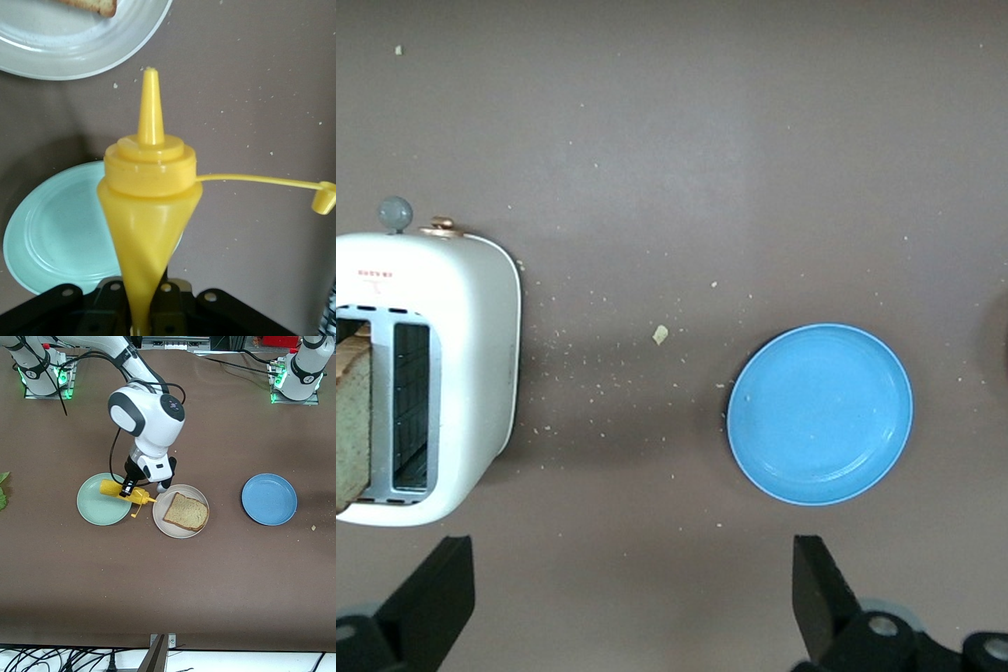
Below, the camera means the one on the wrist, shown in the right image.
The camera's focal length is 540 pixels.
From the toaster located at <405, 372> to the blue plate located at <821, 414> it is 40.5cm.
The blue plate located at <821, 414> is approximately 20.0cm in width.
